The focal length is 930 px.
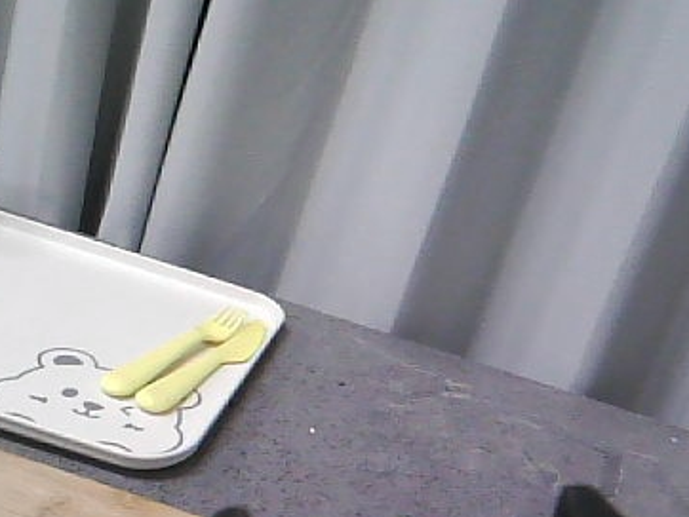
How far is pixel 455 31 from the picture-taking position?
710mm

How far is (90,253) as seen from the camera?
0.751m

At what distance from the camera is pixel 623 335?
0.763 metres

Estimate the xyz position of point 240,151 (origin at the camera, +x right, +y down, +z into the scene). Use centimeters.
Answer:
(-8.5, -8.8, 78.0)

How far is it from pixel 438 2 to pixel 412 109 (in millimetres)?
81

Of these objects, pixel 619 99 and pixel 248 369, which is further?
pixel 619 99

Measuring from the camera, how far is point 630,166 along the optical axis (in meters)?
0.718

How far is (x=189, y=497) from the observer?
50.2 centimetres

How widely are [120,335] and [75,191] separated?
21.3 cm

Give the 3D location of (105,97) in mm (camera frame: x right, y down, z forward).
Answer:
(-195, -131, 794)

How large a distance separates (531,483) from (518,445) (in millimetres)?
47

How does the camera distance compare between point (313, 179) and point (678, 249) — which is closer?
point (678, 249)

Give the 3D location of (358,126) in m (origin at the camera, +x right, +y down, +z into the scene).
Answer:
(0.012, -0.107, 0.766)

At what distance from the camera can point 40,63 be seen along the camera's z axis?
30.32 inches

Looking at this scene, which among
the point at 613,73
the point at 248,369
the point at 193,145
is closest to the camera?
the point at 248,369

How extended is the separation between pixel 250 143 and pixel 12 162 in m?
0.204

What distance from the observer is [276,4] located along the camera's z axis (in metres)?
0.734

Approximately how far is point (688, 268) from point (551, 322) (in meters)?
0.118

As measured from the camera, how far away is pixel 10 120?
804mm

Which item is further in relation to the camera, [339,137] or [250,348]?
[339,137]

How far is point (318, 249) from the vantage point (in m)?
0.806

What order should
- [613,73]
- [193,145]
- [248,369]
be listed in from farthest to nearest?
[193,145] → [613,73] → [248,369]

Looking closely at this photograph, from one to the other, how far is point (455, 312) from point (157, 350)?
278mm
